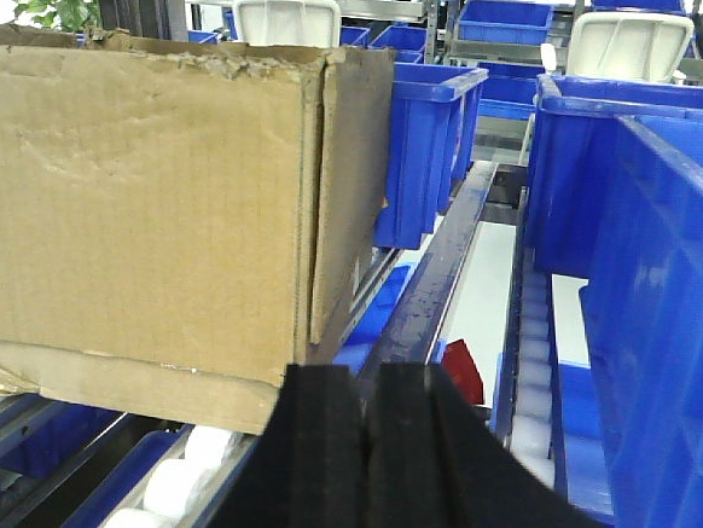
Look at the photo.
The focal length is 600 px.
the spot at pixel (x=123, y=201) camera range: 29.3 cm
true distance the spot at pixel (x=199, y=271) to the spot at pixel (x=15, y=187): 10.1 cm
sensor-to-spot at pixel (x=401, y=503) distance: 7.9 cm
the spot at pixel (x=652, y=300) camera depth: 29.6 cm
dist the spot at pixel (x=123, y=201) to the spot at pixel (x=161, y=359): 8.7 cm
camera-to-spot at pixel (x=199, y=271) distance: 29.9 cm
